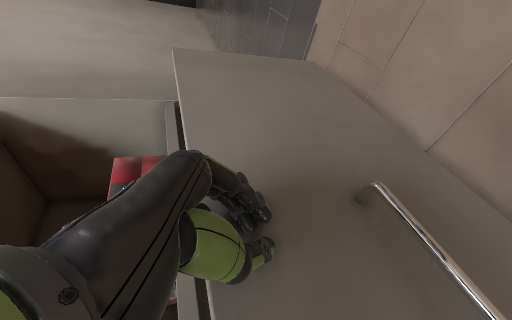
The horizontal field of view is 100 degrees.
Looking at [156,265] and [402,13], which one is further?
[402,13]

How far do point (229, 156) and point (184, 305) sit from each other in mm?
193

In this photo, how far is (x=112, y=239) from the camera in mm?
67

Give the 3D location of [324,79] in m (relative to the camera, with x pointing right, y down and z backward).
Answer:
(0.170, -0.200, -0.540)

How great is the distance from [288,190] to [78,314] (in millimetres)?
214

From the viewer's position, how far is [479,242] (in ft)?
0.818

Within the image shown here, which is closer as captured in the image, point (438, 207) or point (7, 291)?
point (7, 291)

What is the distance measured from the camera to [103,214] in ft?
0.246

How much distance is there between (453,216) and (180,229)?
33.6cm

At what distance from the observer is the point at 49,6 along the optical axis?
6.681 ft

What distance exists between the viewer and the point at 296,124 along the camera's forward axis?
358mm

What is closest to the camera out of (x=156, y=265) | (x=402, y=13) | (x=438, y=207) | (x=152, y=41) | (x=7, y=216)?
(x=156, y=265)

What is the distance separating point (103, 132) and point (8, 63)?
1277 mm

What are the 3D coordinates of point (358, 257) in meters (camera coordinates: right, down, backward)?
(0.097, 0.092, -0.205)

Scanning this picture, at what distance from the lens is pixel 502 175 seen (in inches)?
13.76

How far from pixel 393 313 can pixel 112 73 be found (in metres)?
1.722

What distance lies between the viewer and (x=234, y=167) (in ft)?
0.848

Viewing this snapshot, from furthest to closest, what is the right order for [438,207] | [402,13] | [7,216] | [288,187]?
[7,216] > [402,13] > [438,207] > [288,187]

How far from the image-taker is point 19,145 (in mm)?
546

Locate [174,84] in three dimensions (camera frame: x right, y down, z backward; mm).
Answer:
(-540, -500, -1439)

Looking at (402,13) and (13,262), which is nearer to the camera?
(13,262)

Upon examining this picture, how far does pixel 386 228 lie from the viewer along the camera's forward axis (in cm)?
23.7

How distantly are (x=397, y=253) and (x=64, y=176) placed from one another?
0.834 m
